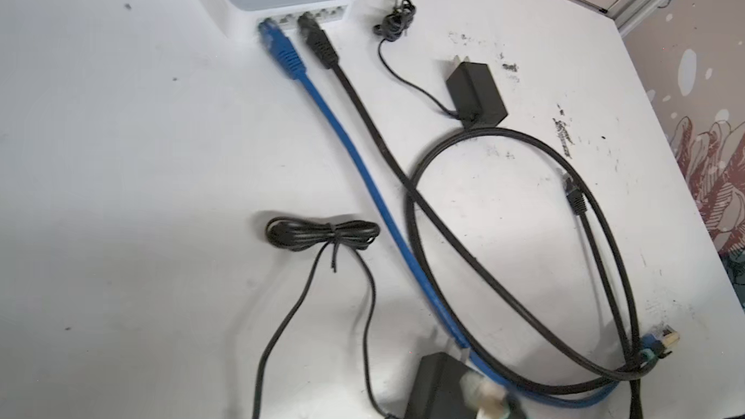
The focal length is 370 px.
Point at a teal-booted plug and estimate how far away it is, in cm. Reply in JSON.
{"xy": [280, 48], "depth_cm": 23.2}
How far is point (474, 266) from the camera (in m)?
0.268
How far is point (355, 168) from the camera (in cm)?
25.0
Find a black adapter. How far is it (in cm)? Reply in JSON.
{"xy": [472, 86], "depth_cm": 30.8}
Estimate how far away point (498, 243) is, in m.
0.302
